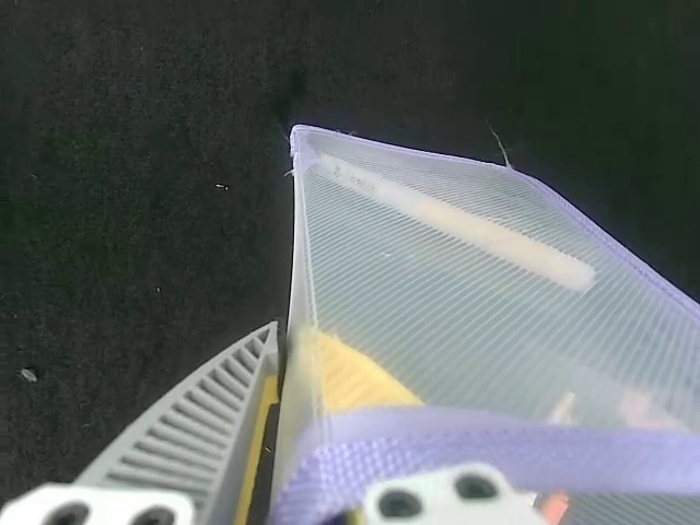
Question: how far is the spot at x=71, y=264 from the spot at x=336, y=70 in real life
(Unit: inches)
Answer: about 6.3 in

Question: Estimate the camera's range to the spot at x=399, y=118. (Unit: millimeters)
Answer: about 251 mm

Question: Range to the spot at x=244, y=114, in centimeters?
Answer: about 24.4 cm

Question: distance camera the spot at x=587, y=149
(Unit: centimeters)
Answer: about 26.1 cm

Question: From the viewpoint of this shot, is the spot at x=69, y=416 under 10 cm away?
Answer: no

